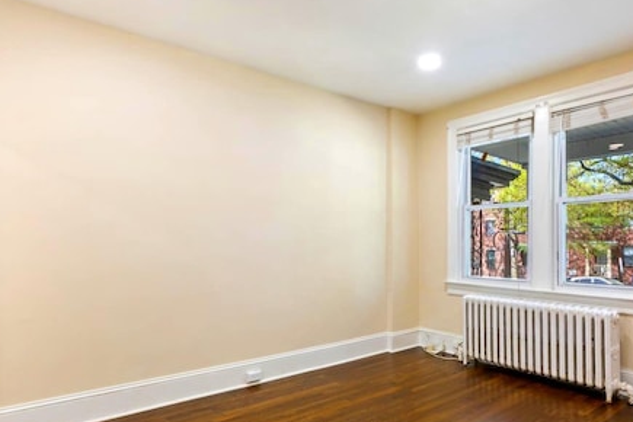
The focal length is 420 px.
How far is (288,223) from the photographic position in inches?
154

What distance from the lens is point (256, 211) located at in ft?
12.2

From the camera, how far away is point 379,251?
4565 mm

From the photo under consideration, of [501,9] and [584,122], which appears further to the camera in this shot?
[584,122]

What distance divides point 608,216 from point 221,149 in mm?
3282

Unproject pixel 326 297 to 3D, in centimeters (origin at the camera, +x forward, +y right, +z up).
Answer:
(411, 11, -87)

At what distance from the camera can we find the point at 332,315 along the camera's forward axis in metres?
4.14

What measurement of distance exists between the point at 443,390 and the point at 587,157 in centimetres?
236

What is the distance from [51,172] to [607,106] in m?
4.15

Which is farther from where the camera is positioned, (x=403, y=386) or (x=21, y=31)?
(x=403, y=386)

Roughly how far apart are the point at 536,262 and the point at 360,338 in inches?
74.9

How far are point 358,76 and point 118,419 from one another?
334 centimetres

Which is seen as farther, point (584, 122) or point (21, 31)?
point (584, 122)

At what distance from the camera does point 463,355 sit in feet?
13.0

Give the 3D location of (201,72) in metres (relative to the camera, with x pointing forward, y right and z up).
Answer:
(3.52, -0.90, 1.09)

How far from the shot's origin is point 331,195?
166 inches

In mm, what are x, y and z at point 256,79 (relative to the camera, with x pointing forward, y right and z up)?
(3809, -503, 1135)

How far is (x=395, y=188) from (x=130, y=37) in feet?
9.37

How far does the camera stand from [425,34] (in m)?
3.06

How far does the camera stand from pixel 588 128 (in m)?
3.50

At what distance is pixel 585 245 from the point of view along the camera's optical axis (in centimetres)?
347
